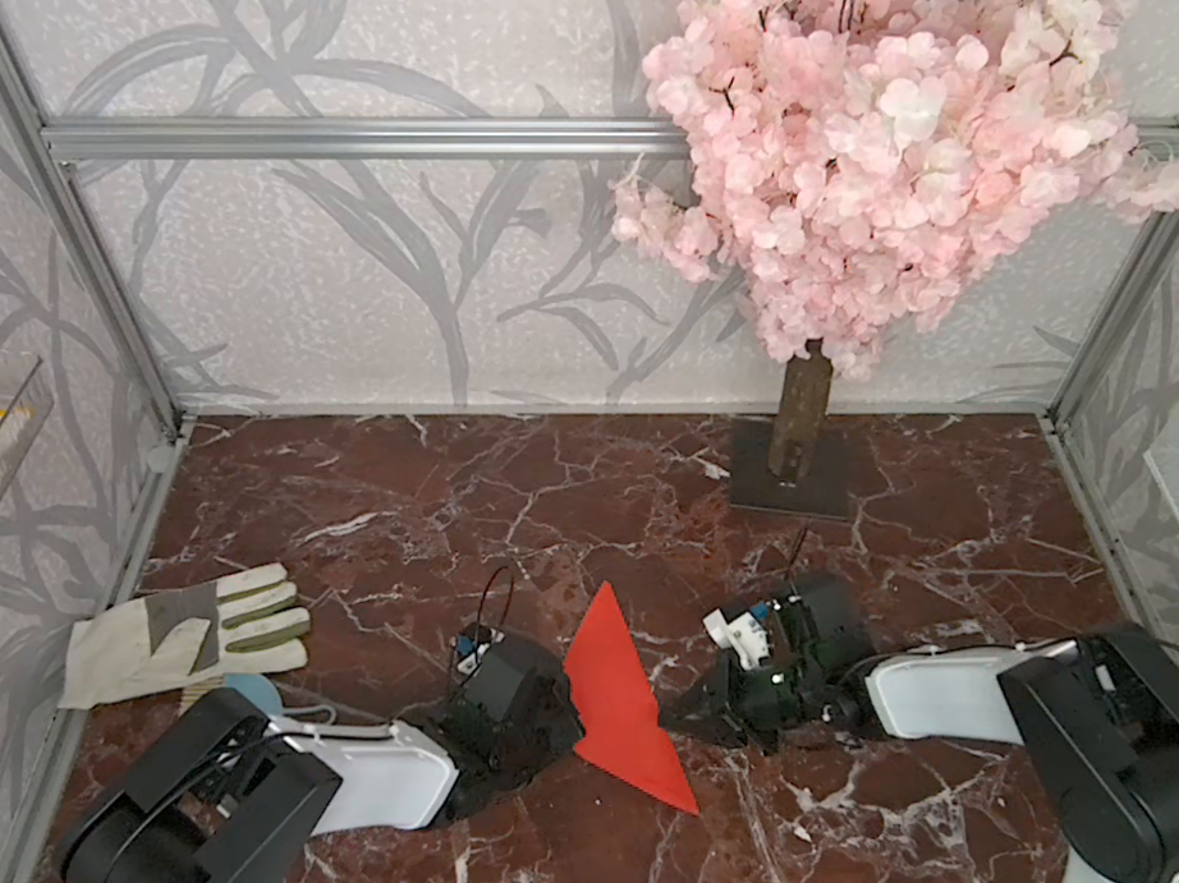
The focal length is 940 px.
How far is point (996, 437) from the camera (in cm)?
121.2
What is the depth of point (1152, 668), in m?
0.540
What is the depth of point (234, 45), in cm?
91.0
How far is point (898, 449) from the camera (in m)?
1.200
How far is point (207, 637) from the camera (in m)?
1.008
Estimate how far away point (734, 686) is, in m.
0.860
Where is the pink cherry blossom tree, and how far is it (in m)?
(876, 130), 0.610 m
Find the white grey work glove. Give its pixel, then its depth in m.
(249, 622), 1.019 m
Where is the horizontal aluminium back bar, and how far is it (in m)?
(76, 141), 0.954 m
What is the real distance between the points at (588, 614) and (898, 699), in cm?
40.1
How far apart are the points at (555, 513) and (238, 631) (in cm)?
38.2
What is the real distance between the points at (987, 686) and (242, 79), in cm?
86.9
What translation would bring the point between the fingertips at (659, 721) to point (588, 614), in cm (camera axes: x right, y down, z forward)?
-6.8, -9.2, 10.4
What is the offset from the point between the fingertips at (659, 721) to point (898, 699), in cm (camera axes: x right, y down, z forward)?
15.7, -7.1, -22.7
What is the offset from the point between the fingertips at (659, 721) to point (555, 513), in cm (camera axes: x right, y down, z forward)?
-10.6, -20.0, 21.2
